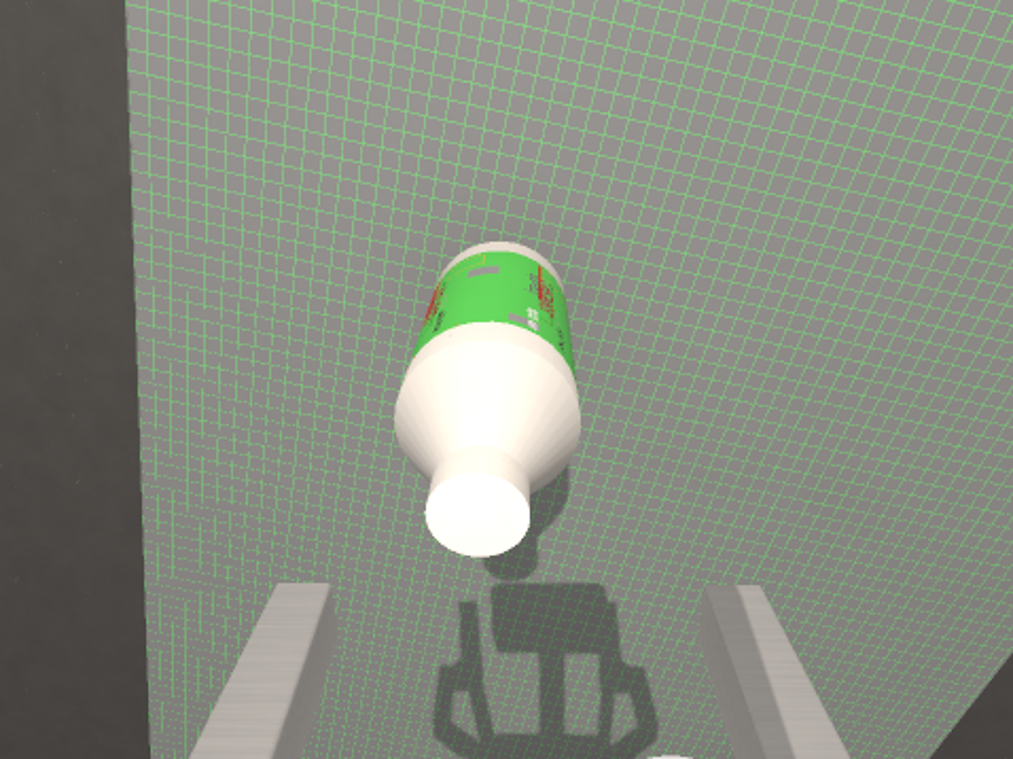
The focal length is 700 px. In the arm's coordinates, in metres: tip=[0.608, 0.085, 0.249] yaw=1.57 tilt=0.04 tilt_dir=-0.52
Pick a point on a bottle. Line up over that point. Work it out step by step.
Bottle: pixel (490, 395)
Where the gripper would land: (525, 240)
Error right in the image ~ -0.010 m
Error up in the image ~ -0.011 m
Image right, in the arm's axes = (cos(yaw), sin(yaw)) = (cos(1.57), sin(1.57)) = (0.001, 1.000)
Image up, in the arm's axes = (-sin(yaw), cos(yaw)) = (-1.000, 0.001)
Move = error right * image right + error up * image up = -0.010 * (0.001, 1.000) + (-0.011) * (-1.000, 0.001) = (0.011, -0.010) m
New position = tip + move = (0.608, 0.085) + (0.011, -0.010) = (0.619, 0.075) m
Distance to move = sqrt(0.011**2 + (-0.010)**2) = 0.015 m
Lined up already (within 0.02 m)? 0.015 < 0.02, so yes
